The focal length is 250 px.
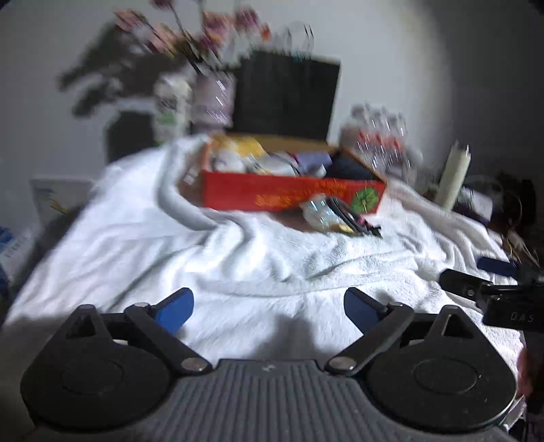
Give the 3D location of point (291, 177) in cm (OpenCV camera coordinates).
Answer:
(3.5, -7.9, 39.4)

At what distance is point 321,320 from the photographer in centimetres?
24.5

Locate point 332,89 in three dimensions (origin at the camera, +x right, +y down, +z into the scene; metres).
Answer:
(0.167, -0.370, 0.596)

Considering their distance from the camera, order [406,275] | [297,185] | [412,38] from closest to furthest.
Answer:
[406,275], [297,185], [412,38]

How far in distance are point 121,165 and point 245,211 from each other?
294mm

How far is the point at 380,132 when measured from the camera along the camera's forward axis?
0.730 metres

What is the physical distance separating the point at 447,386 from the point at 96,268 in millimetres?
330

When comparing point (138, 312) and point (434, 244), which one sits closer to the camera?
point (138, 312)

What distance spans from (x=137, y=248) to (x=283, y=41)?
0.694 meters

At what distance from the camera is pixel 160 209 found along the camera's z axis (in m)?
0.395

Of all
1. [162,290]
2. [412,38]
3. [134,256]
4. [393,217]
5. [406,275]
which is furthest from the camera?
[412,38]

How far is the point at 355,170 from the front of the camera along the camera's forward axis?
1.537 ft

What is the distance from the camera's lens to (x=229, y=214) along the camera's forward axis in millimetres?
405

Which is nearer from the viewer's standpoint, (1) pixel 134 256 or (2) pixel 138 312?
(2) pixel 138 312

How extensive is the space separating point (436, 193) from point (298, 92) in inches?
19.41

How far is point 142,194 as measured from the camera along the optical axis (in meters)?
0.396

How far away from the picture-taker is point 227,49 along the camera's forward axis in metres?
0.529

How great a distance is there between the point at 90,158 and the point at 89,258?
2.452ft

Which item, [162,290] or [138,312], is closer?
[138,312]

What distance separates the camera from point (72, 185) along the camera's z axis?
0.810 m

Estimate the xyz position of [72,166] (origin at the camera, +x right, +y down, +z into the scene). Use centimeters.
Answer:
(-80.1, -24.9, 77.8)

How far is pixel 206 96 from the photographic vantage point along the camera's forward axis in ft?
1.948
